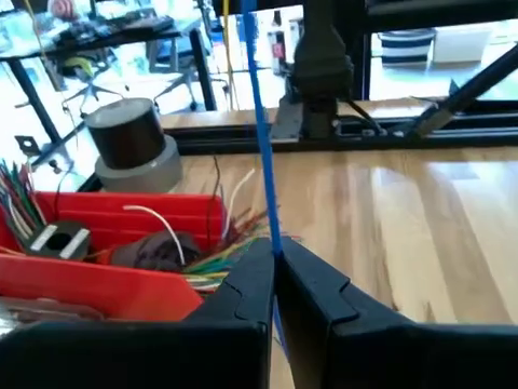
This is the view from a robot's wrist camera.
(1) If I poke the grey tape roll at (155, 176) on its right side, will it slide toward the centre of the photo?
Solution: no
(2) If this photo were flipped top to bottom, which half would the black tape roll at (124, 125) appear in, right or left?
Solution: left
